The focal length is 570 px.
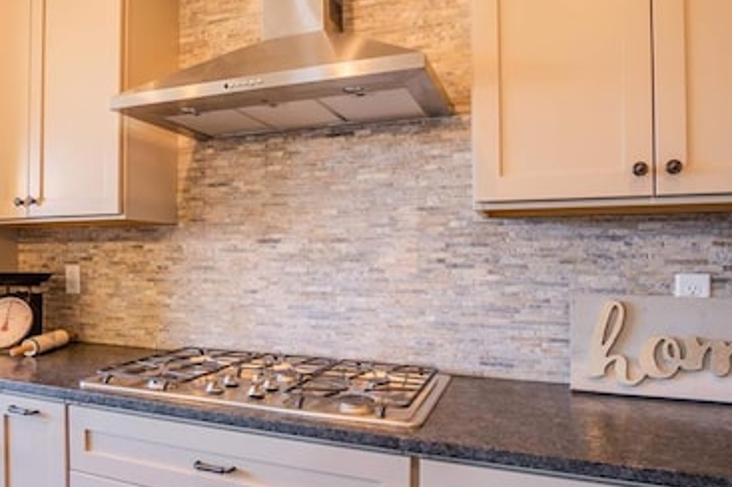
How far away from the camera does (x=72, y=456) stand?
4.95 feet

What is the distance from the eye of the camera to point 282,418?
4.35 ft

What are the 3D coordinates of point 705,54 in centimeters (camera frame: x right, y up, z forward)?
(77, 43, 146)

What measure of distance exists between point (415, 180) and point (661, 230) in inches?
28.1

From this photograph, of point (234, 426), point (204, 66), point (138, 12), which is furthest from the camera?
point (138, 12)

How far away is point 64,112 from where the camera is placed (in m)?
2.00

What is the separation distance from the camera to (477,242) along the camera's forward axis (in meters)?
1.89

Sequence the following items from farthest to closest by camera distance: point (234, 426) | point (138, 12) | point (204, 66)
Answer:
point (138, 12) → point (204, 66) → point (234, 426)

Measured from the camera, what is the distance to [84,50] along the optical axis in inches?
77.8

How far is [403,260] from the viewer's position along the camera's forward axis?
195 cm

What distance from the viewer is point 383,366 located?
191 cm

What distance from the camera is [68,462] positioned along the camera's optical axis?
1.51 metres

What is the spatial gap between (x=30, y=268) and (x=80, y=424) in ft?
4.13

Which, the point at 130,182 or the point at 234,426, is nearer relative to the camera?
the point at 234,426

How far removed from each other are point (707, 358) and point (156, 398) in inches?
58.1

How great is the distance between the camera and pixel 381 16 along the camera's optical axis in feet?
6.60

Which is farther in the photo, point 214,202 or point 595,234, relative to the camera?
point 214,202

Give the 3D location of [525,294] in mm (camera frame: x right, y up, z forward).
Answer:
(476, -160, 1848)

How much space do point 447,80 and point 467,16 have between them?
0.68 ft

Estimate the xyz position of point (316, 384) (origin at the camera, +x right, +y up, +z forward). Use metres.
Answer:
(-0.15, -0.40, 1.60)

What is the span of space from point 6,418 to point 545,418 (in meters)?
1.53

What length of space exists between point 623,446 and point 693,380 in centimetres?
55

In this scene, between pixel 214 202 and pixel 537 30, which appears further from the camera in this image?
pixel 214 202
